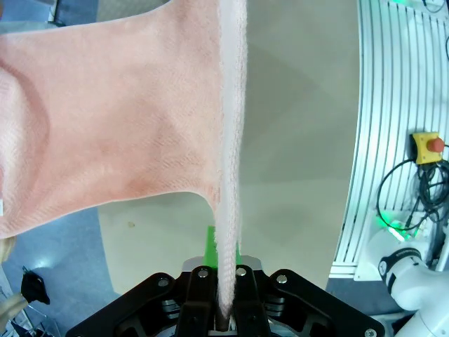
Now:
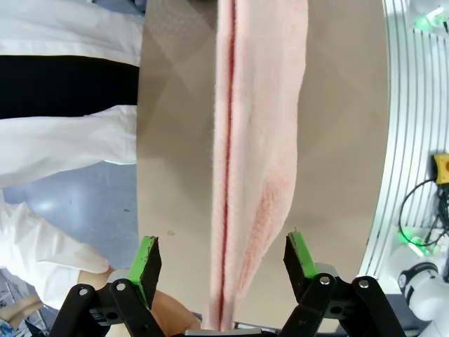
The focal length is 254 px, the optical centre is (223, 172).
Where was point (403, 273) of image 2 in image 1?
[383, 260]
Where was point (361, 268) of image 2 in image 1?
[338, 254]
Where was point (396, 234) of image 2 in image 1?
[375, 218]
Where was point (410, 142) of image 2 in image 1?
[386, 120]
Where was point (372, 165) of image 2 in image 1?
[343, 144]
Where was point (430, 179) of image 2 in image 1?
[409, 159]
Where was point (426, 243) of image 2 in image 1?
[407, 228]
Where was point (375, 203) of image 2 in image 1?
[349, 185]
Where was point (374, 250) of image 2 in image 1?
[351, 236]
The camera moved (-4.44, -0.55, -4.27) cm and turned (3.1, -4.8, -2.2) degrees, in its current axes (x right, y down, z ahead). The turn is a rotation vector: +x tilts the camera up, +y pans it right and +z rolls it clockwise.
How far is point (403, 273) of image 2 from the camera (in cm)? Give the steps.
Match in image 1: (383, 260)
Lens distortion: too large to triangulate
Estimated depth ~ 53.6 cm
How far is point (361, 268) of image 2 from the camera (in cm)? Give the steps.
Match in image 1: (338, 254)
Lens distortion: too large to triangulate
Estimated depth ~ 67.6 cm
